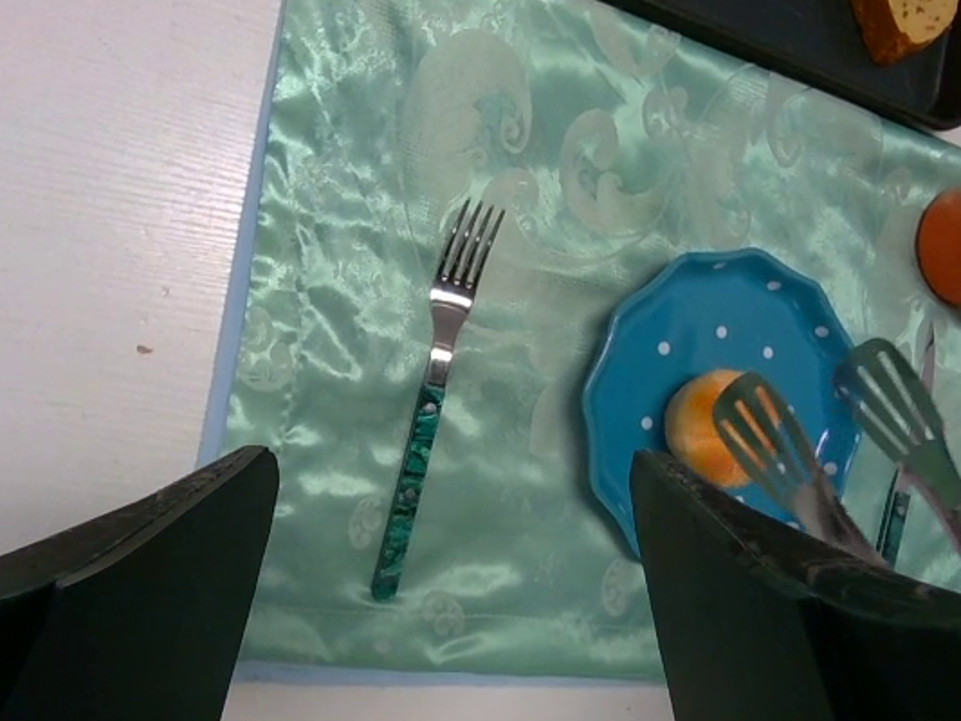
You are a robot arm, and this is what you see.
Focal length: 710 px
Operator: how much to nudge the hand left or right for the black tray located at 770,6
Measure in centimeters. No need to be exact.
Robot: That's 19 cm to the right.
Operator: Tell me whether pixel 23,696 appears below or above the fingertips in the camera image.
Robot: In the camera image, pixel 23,696 is below the fingertips.
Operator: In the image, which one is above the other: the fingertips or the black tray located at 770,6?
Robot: In the image, the black tray located at 770,6 is above the fingertips.
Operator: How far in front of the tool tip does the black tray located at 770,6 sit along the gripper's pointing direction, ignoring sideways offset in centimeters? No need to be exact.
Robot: Approximately 39 cm.
